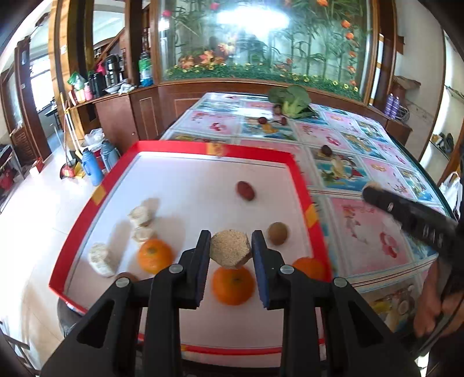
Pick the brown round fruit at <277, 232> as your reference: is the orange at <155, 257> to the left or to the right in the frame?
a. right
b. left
b.

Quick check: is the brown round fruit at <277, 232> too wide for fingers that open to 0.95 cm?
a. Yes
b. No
a.

